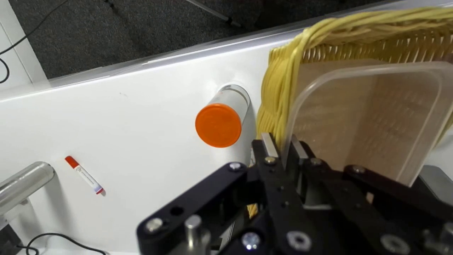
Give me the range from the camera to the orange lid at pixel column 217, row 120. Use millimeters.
384
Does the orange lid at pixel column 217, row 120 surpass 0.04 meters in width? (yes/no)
yes
